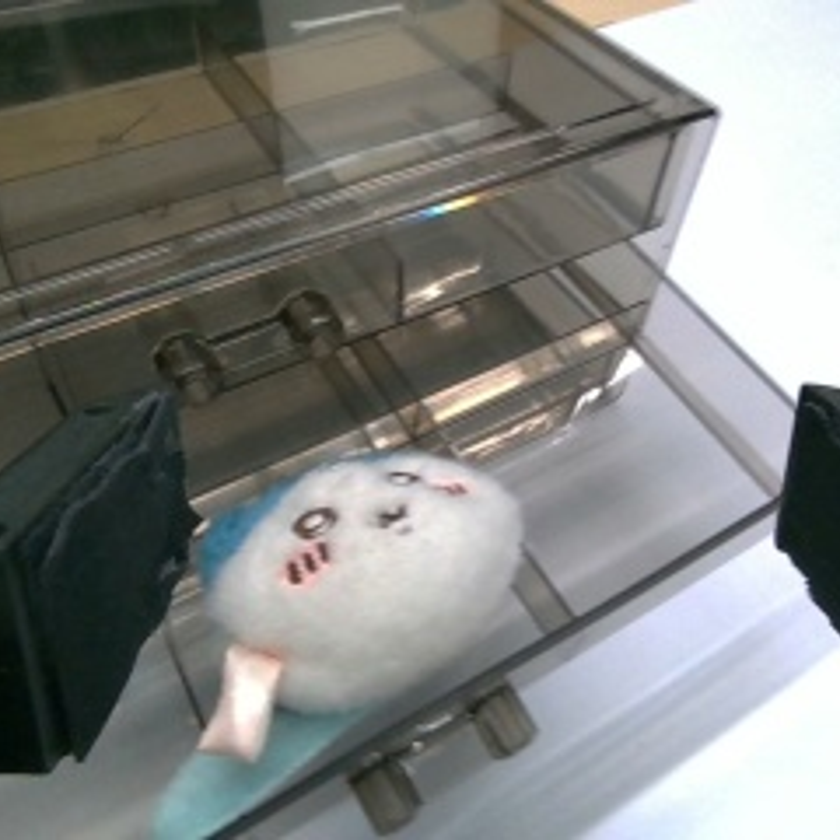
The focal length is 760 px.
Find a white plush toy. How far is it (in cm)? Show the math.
Position in the image: (358, 565)
Edges: (232, 636), (516, 509)
Size in the image = √((516 - 232)² + (636 - 509)²) = 311 px
Actual size ≈ 5.9 cm
Depth = focal length × actual size / size in the image = 760 × 5.9 / 311 = 14.4 cm
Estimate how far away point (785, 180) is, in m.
0.34
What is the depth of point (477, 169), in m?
0.16
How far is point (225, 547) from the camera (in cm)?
14.1
